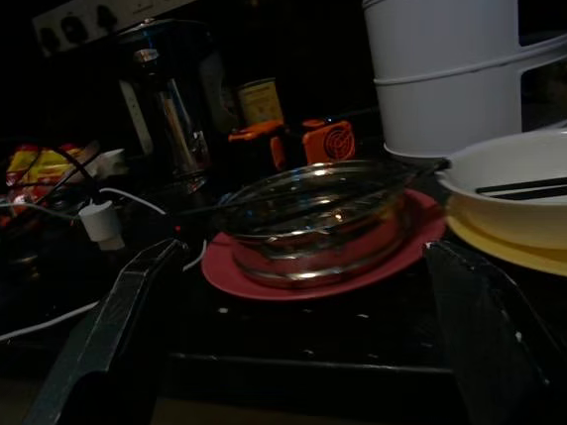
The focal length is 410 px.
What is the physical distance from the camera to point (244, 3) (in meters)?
0.740

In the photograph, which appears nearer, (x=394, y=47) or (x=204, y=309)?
(x=204, y=309)

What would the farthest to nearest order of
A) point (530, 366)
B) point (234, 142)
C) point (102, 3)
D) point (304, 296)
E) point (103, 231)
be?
1. point (102, 3)
2. point (234, 142)
3. point (103, 231)
4. point (304, 296)
5. point (530, 366)

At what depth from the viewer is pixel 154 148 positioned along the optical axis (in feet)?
2.063

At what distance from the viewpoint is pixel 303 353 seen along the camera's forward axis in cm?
24.0

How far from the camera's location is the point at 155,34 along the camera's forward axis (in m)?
0.520

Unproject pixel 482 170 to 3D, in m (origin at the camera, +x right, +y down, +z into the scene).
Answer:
(0.172, -0.036, 0.343)

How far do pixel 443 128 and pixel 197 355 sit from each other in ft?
1.287

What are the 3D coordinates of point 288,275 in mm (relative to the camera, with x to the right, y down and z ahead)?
(4, 45, 292)

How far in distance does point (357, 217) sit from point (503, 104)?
11.59 inches

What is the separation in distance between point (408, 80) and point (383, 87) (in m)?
0.052

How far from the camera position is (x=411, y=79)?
48.9 cm

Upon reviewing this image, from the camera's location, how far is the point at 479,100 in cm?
45.8

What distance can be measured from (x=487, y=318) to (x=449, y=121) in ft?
1.493

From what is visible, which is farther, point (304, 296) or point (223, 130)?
point (223, 130)

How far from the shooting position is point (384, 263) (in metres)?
0.292

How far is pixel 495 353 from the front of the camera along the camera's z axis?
74 mm

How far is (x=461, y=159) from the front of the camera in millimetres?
346

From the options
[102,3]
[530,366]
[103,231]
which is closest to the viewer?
[530,366]

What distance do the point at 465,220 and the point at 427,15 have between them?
0.276m

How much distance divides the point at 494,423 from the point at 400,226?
0.246 m

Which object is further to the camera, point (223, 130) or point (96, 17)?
point (96, 17)

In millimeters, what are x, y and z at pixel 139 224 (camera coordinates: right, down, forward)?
(-173, 13, 480)
